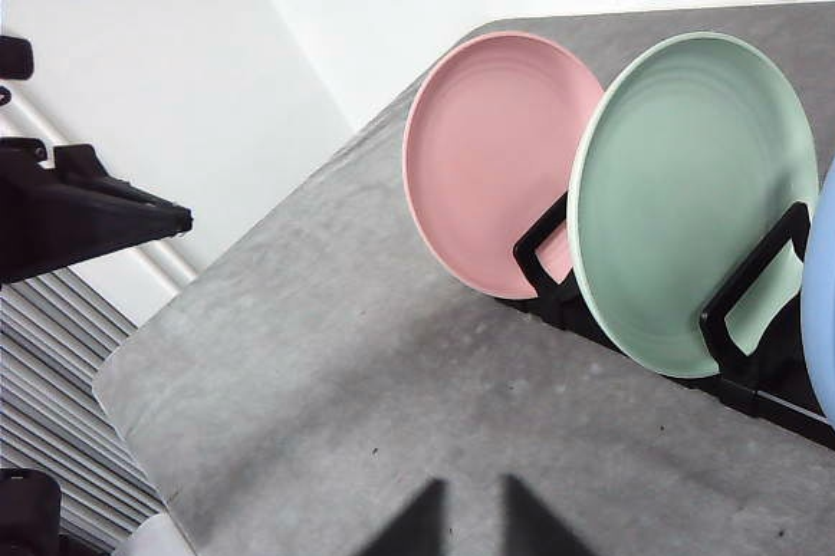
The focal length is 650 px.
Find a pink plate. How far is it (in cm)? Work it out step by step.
Position in the image: (499, 114)
Endpoints: (450, 270), (528, 34)
Size in the image = √((528 - 450)² + (270 - 34)²) = 249 px
Physical size ≈ 18.8 cm
Distance = focal length · physical size / size in the image = 650 · 18.8 / 249 = 49.1 cm
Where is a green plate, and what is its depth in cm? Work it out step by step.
Position in the image: (694, 158)
Endpoints: (605, 329), (764, 55)
Size in the image = √((764 - 605)² + (329 - 55)²) = 317 px
Physical size ≈ 19.0 cm
Distance = focal length · physical size / size in the image = 650 · 19.0 / 317 = 39.0 cm
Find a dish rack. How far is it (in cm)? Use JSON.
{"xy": [765, 384], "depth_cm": 39.4}
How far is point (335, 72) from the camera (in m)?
1.607
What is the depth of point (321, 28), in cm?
151.5
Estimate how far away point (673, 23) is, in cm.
76.8
